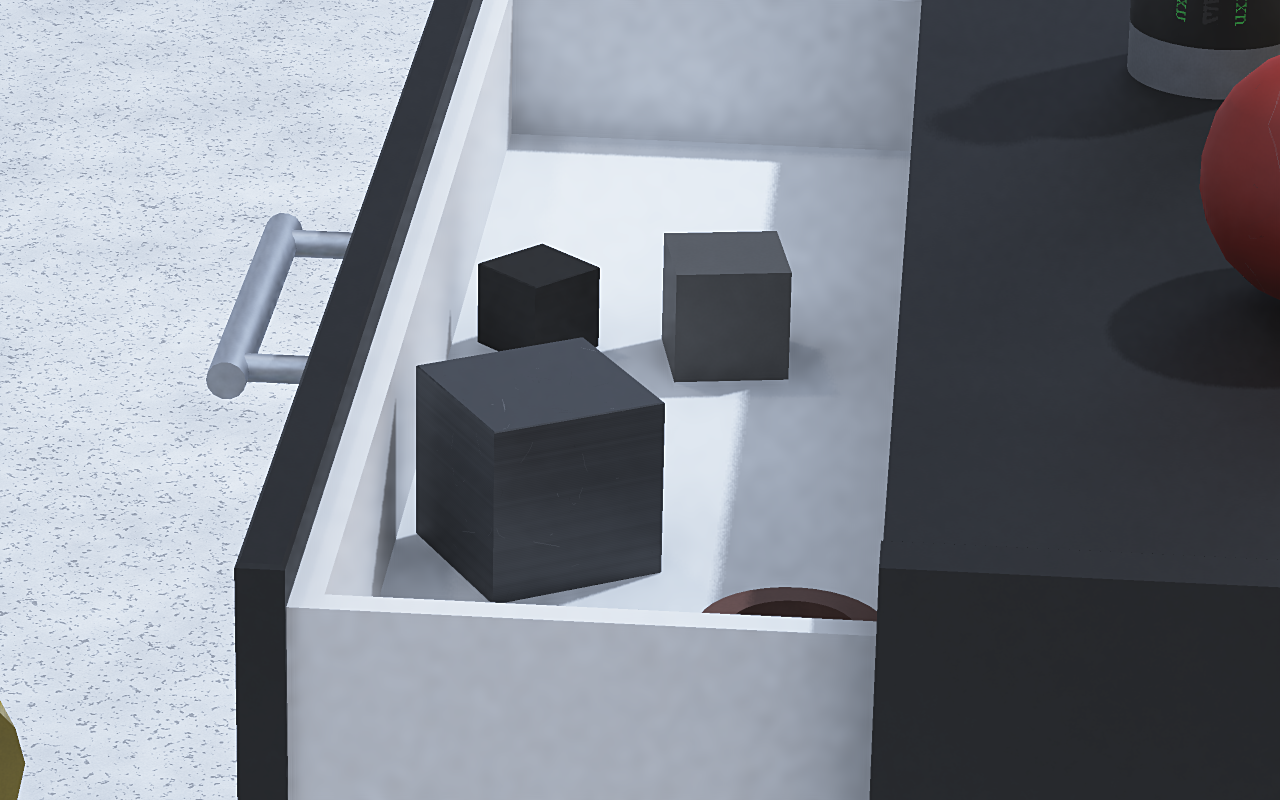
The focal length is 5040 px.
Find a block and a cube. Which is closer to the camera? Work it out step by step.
Block: pixel (539, 469), depth ≈ 130.1 cm
Cube: pixel (726, 306), depth ≈ 144.3 cm
Comparison: 130.1 < 144.3
Closer to the camera: block
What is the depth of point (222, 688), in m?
2.042
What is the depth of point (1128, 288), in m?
1.309
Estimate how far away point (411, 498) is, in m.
1.372
